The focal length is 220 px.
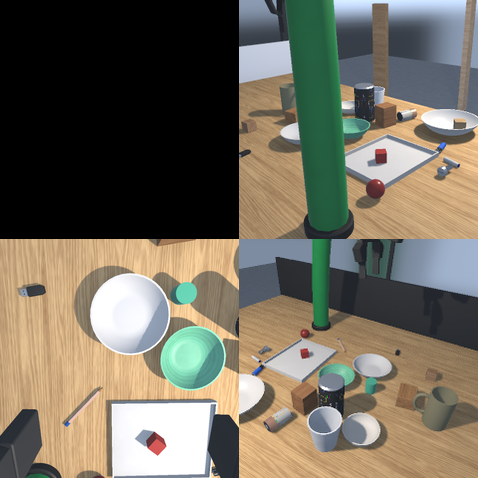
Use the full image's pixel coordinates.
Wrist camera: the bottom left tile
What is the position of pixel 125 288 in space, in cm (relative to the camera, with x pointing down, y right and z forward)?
(-12.3, 1.0, 38.5)

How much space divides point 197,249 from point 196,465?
0.435m

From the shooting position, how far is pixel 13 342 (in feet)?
1.362

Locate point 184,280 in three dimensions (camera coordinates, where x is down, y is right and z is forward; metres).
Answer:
(-0.142, 0.119, 0.392)

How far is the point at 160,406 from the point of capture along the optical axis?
0.439 metres

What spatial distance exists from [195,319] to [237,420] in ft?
0.759

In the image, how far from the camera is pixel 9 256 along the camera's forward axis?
38.5 centimetres

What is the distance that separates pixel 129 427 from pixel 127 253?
334 millimetres

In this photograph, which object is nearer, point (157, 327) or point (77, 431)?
point (157, 327)

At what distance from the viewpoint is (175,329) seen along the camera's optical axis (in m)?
0.410

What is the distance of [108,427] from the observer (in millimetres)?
451

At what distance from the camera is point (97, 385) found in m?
0.433

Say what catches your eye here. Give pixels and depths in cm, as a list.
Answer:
- pencil (83, 407): 43.4 cm
- tray (176, 431): 45.0 cm
- bowl (130, 314): 40.0 cm
- block (155, 443): 42.6 cm
- plug (33, 290): 38.7 cm
- cylinder (184, 293): 35.8 cm

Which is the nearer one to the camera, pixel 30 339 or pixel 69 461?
pixel 30 339

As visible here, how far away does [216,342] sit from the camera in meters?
0.391

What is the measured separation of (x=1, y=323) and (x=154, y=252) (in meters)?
0.303

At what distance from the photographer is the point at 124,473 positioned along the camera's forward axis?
470mm
